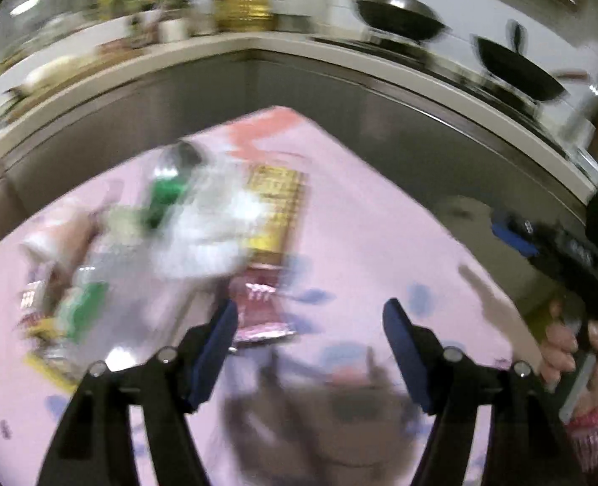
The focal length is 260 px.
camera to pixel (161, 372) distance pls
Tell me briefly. 6.6 cm.
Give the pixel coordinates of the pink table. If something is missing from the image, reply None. (369, 227)
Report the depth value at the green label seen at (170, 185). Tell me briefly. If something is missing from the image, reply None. Estimated at 17.2 cm.
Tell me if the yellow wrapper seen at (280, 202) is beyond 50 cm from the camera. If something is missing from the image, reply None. No
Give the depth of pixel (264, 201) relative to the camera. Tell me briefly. Depth: 25.4 cm.
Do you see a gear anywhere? No
